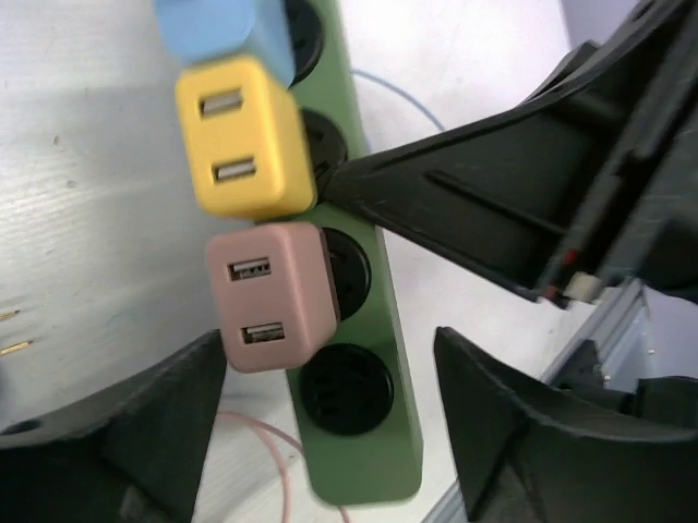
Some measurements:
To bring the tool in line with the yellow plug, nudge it left.
